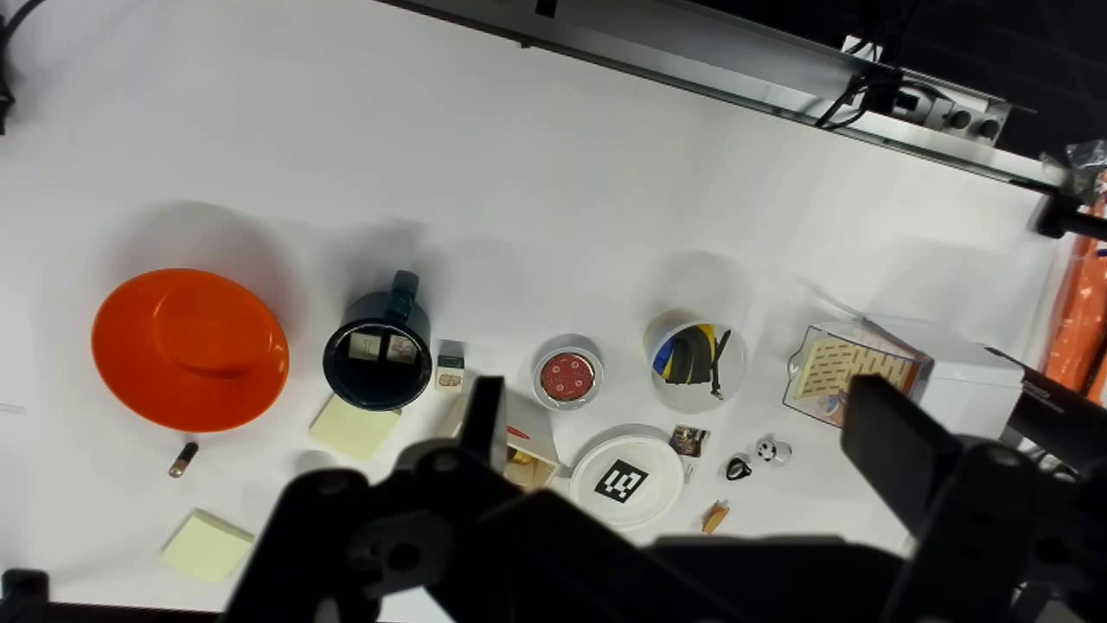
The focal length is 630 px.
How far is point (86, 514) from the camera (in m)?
0.743
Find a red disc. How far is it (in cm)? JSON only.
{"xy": [566, 370], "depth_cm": 75.4}
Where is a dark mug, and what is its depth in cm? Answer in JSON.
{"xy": [378, 351], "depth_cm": 67.7}
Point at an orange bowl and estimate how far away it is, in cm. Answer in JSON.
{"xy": [190, 347], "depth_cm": 66.9}
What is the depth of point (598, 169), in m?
0.679
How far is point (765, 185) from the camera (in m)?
0.713
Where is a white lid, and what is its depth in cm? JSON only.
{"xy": [628, 474], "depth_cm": 83.3}
